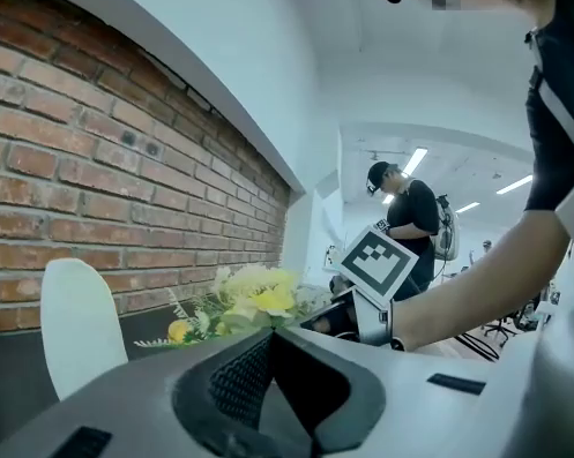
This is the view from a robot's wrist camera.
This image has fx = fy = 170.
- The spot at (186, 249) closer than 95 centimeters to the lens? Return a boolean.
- True
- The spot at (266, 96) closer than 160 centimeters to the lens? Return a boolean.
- True
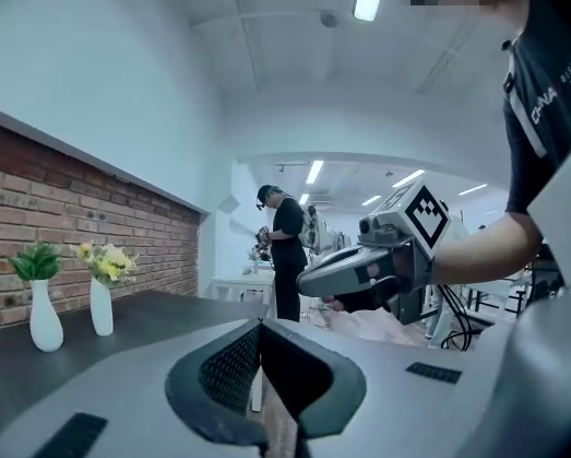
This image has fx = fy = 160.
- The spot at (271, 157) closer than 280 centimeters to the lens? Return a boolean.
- True
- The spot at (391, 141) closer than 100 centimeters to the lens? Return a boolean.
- False
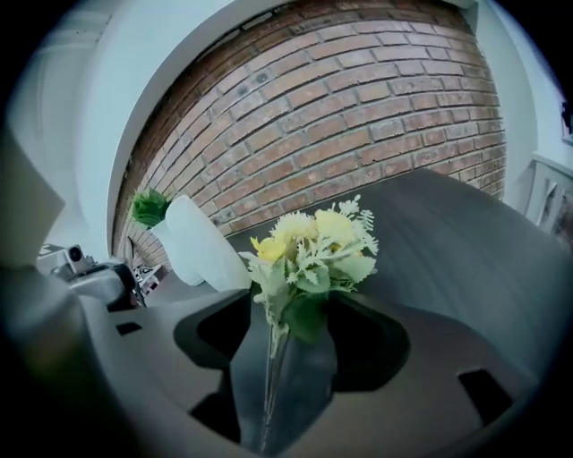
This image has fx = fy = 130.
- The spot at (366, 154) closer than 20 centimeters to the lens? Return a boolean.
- False
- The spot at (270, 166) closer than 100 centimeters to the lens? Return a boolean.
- True
